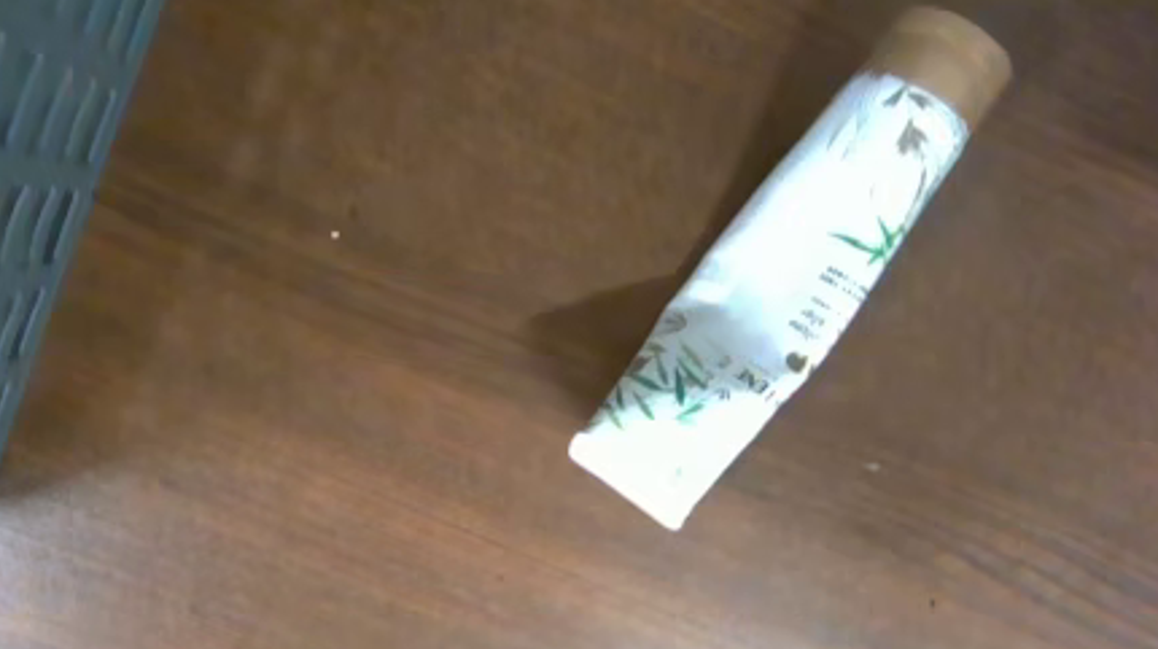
Longest visible extent of the tube near column 758, row 316?
A: 330 mm
B: 208 mm
B

Camera distance of the tube near column 758, row 316?
A: 647 mm
B: 335 mm
C: 174 mm
B

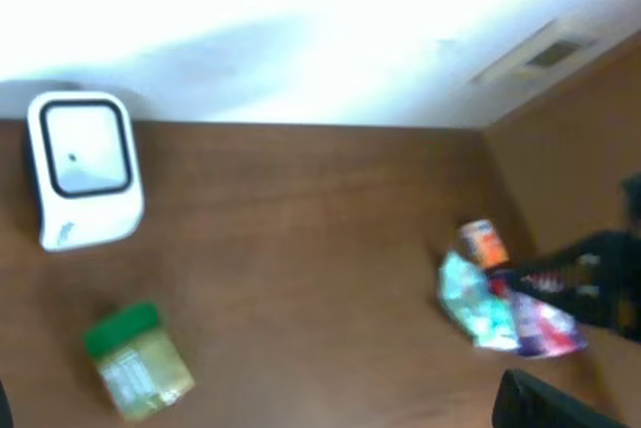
Longest visible extent of the green-lidded jar near column 141, row 368?
A: 173 mm
B: 363 mm
C: 82 mm
D: 39 mm
C

Camera distance of the green-lidded jar near column 141, row 368?
A: 386 mm
B: 677 mm
C: 1188 mm
D: 220 mm
A

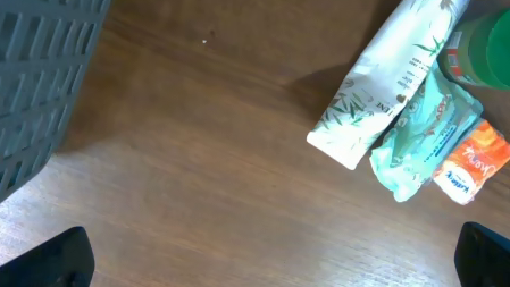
Longest visible extent of the packet near column 484, row 152?
A: 77 mm
B: 50 mm
C: 21 mm
D: 33 mm
A

Camera distance of the packet near column 484, row 152?
A: 350 mm
B: 643 mm
A

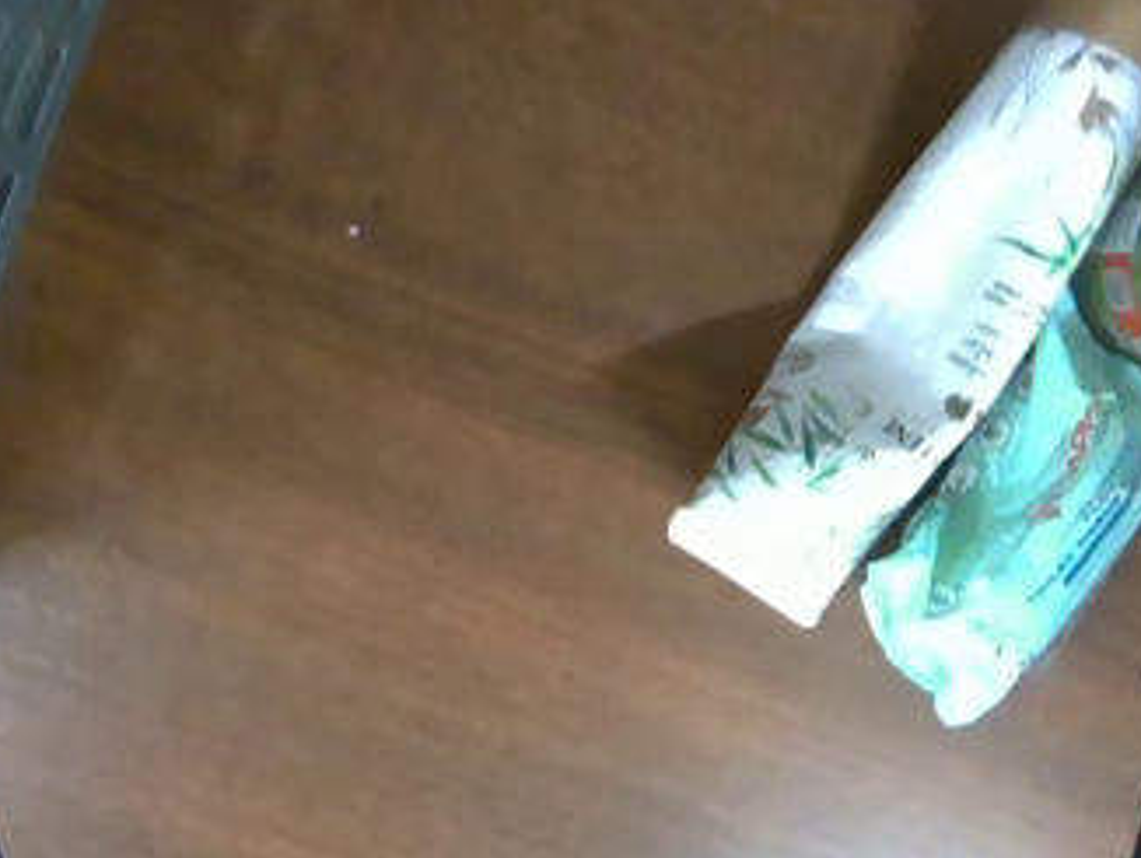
Camera distance of the packet near column 1090, row 443?
A: 324 mm
B: 510 mm
C: 206 mm
D: 131 mm
A

